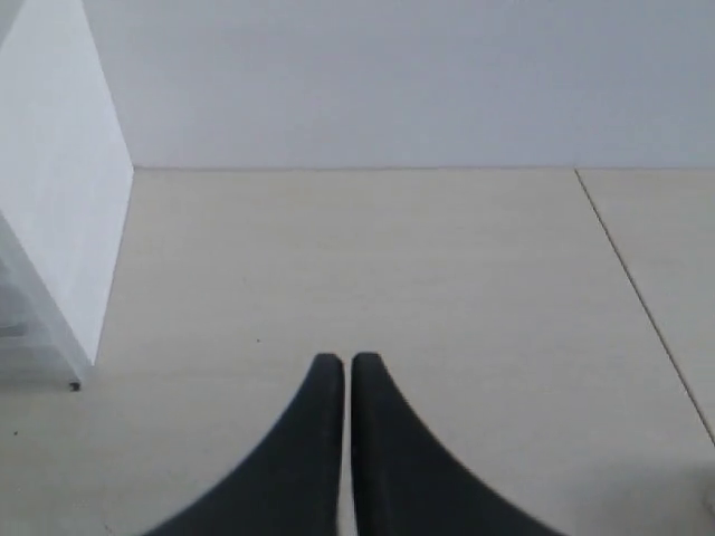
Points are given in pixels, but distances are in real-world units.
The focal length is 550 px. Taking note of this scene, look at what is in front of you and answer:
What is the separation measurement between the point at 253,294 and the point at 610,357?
0.330 metres

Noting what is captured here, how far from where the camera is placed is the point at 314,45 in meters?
0.502

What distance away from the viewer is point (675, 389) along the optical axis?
1.586 ft

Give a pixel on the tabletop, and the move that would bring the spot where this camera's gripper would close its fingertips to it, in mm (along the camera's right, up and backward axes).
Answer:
(642, 290), offset (285, -14, -430)

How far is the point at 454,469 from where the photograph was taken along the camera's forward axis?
7.5 centimetres

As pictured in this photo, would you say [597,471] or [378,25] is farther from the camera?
[378,25]

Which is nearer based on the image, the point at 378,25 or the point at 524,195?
the point at 378,25

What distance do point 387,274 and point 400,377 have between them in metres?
0.110

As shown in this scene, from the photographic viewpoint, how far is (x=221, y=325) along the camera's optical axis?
49.2 centimetres

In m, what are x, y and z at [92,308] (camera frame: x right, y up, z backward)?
(-0.217, -0.053, -0.457)

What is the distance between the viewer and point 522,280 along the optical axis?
0.547 metres

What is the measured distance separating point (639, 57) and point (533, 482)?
1.336ft

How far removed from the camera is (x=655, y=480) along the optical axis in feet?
1.414

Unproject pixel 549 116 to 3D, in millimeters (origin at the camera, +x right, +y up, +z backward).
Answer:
(206, 137, -590)

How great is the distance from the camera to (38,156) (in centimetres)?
36.6

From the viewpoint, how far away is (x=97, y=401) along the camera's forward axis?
0.441 m

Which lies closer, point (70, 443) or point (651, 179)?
point (70, 443)

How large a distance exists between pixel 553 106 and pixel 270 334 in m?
0.372
